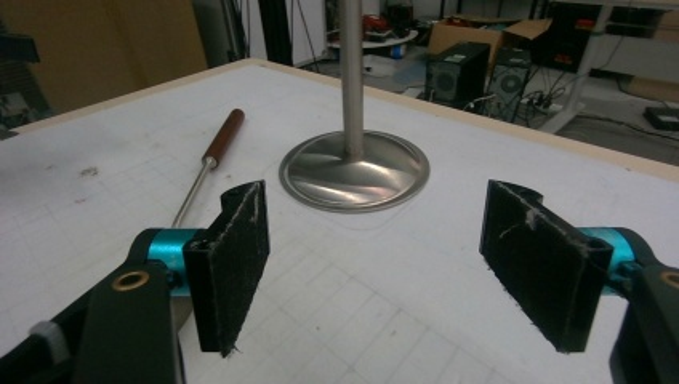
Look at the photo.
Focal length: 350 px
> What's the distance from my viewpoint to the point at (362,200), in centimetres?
29.8 centimetres
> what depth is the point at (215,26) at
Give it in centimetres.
206.6 centimetres
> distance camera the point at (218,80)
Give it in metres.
0.592 metres
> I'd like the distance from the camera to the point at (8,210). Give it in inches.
12.6 inches
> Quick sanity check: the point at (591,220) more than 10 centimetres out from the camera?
Yep
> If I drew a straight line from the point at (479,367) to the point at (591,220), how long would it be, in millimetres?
168 millimetres
